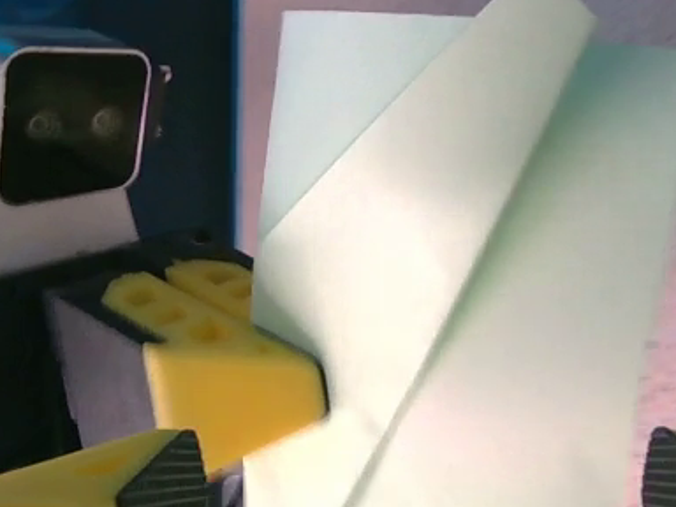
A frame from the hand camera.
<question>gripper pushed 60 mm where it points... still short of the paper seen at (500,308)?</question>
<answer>no</answer>
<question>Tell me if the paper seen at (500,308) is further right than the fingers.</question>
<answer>yes</answer>
